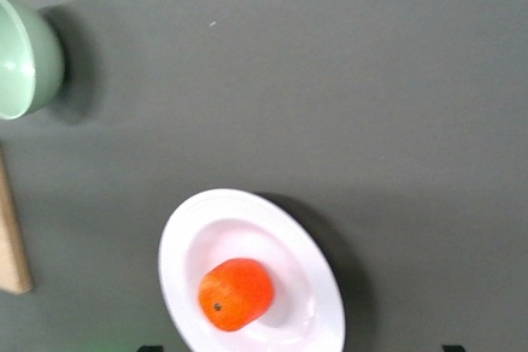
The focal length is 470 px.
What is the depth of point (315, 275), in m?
0.399
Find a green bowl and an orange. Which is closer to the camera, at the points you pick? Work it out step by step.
Green bowl: at (11, 56), depth ≈ 54.7 cm
Orange: at (236, 292), depth ≈ 42.5 cm
Comparison: 42.5 < 54.7
Closer to the camera: orange
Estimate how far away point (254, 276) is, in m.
0.442
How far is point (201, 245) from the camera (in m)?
0.475
